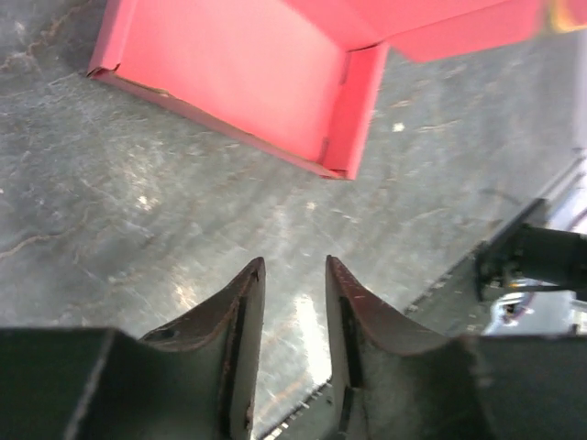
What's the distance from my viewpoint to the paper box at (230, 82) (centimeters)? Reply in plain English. 17.0 centimetres, roughly.
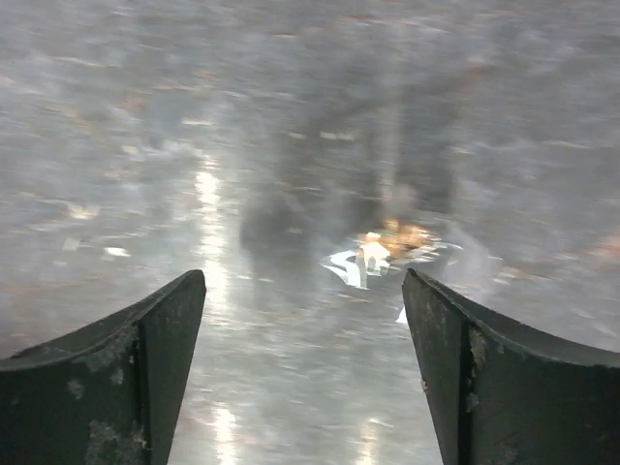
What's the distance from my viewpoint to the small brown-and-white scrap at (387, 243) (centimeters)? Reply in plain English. 17.2 centimetres, roughly.
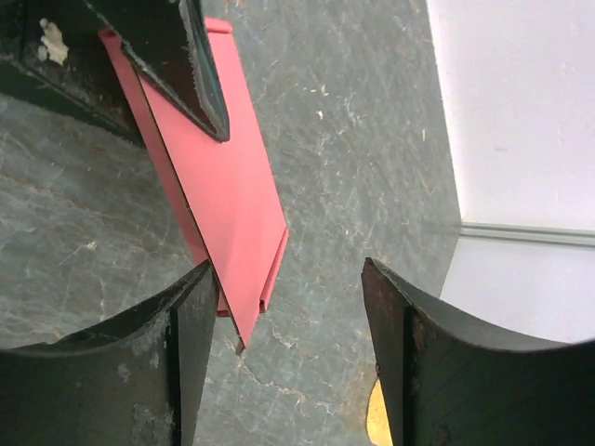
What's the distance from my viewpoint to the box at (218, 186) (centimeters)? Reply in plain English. 14.9 centimetres, roughly.
